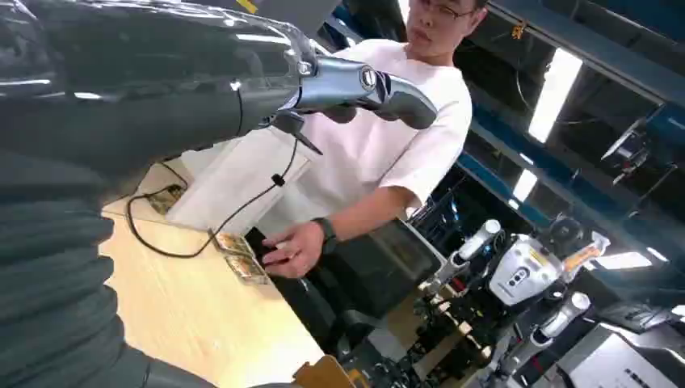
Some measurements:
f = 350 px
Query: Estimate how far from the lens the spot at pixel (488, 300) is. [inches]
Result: 72.2 in.
